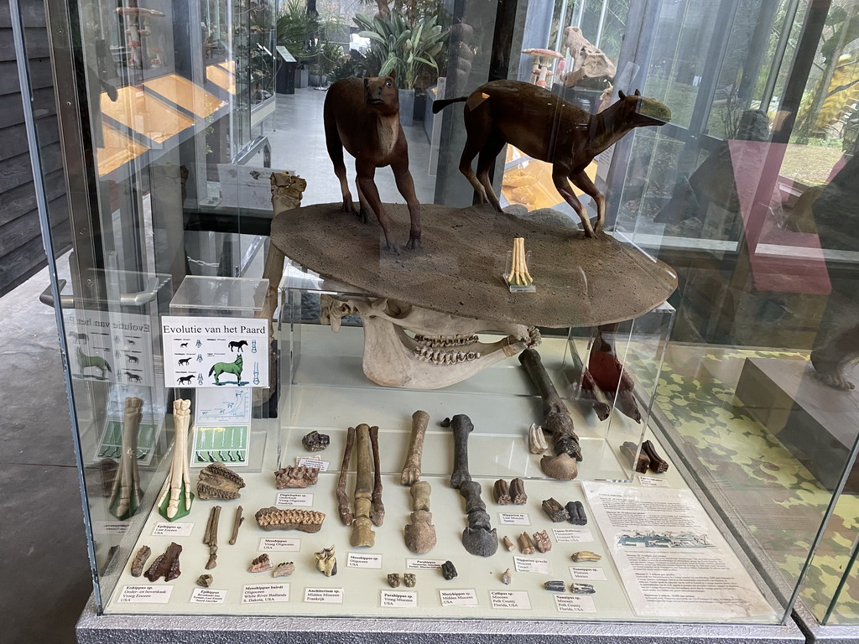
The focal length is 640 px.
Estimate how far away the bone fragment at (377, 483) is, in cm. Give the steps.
Opposite edges: (375, 426), (378, 527)
Real span: about 24.1 cm
Apparent span = sqrt((378 - 375)^2 + (527 - 426)^2) = 101 px
Depth = focal length * real span / apparent span = 640 * 24.1 / 101 = 152.7 cm
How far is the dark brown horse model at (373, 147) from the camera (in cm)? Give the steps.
Opposite edges: (359, 77), (391, 251)
Real span: about 38.8 cm
Apparent span = sqrt((391 - 359)^2 + (251 - 77)^2) = 177 px
Depth = focal length * real span / apparent span = 640 * 38.8 / 177 = 140.3 cm
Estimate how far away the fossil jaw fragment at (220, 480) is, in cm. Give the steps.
Opposite edges: (196, 483), (245, 483)
Real span: about 11.3 cm
Apparent span = 245 - 196 = 49 px
Depth = focal length * real span / apparent span = 640 * 11.3 / 49 = 147.6 cm
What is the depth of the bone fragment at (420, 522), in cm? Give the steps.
Opposite edges: (414, 482), (423, 554)
Real span: about 15.8 cm
Apparent span = sqrt((423 - 414)^2 + (554 - 482)^2) = 73 px
Depth = focal length * real span / apparent span = 640 * 15.8 / 73 = 138.5 cm
